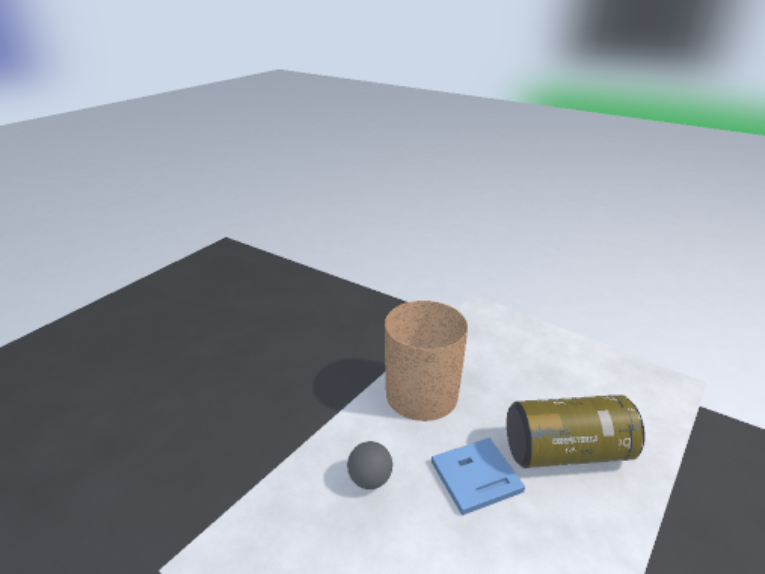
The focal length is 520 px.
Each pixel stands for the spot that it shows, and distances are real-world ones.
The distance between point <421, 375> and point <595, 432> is 7.1 inches.
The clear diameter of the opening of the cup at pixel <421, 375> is 3.5 inches.
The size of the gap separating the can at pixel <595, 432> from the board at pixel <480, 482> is 0.3 inches.
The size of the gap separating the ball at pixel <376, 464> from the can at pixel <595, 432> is 5.1 inches.
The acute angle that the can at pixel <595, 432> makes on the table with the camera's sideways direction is 5°.
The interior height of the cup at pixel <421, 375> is 4.0 inches.
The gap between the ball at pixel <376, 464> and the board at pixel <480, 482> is 1.8 inches.
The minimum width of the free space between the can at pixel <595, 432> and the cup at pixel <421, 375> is 2.5 inches.
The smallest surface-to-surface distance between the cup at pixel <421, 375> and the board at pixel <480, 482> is 2.0 inches.
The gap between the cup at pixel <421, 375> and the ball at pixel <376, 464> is 2.7 inches.
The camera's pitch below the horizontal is 32°.
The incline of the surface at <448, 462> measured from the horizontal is 0°.
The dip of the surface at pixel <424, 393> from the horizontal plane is 89°.
